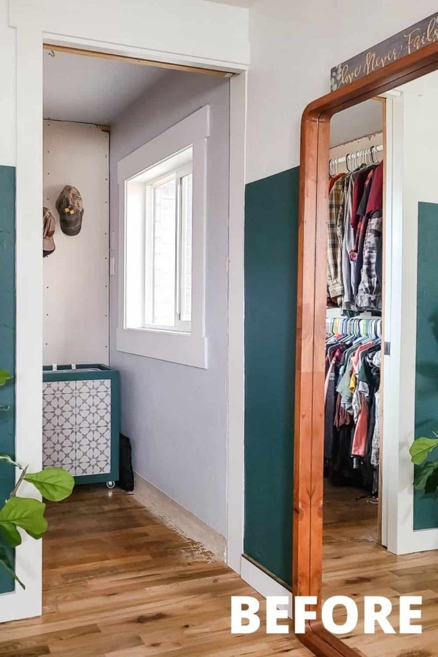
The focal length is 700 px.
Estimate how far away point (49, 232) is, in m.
4.449
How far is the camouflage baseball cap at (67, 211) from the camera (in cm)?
456.6
